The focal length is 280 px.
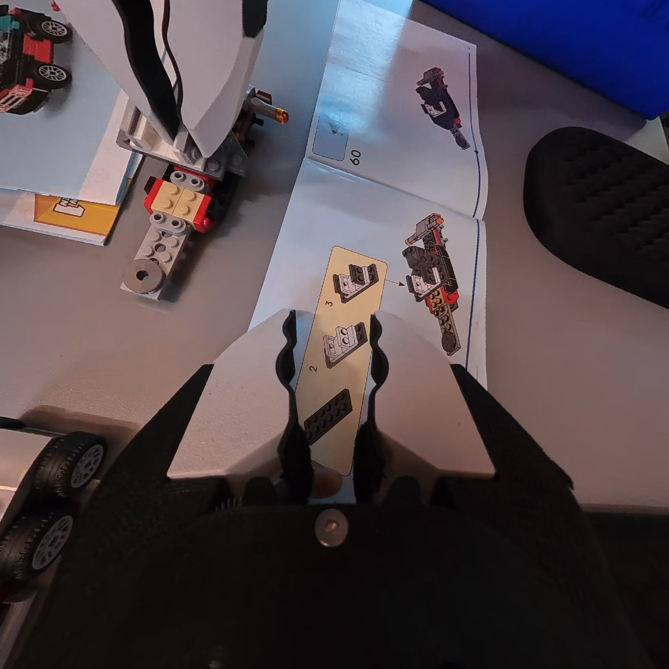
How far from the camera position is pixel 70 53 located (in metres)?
0.16

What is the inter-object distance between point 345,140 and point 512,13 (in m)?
0.21

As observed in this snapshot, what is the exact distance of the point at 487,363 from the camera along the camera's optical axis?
0.537 feet

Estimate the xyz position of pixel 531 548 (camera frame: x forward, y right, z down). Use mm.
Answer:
(50, 35, 38)

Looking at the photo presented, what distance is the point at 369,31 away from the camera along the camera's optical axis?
0.23 meters

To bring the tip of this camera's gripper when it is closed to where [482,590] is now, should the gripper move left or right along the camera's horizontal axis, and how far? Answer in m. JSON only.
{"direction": "right", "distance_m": 0.023}

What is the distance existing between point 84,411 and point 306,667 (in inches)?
5.04

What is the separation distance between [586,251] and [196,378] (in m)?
0.25

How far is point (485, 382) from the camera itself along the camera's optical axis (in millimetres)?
160

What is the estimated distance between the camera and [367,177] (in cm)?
18.2

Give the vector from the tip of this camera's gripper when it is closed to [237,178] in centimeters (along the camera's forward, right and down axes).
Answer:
(1.3, -5.4, -7.8)

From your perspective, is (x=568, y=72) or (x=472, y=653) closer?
(x=472, y=653)

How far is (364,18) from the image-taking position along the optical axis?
0.748ft

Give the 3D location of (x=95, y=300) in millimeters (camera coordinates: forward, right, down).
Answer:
(128, -109, -15)

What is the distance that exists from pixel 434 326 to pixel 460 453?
0.11 m

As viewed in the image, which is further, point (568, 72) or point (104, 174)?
point (568, 72)

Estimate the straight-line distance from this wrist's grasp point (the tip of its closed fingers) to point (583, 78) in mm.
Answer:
350

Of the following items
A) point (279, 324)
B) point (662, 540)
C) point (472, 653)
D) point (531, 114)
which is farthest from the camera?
point (531, 114)

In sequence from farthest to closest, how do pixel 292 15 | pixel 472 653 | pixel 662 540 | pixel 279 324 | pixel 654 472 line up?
pixel 292 15 > pixel 654 472 > pixel 662 540 > pixel 279 324 > pixel 472 653

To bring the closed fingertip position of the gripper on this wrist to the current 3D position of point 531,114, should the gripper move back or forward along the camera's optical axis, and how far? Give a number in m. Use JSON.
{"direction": "forward", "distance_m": 0.097}

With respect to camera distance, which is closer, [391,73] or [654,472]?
[654,472]

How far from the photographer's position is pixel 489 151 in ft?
0.71

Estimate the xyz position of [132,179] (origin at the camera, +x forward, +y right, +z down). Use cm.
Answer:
(14.9, -10.7, -8.2)

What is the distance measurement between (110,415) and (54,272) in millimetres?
72

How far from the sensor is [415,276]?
0.17 meters

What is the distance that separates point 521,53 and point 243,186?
30.6 centimetres

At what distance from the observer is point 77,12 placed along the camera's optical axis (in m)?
0.09
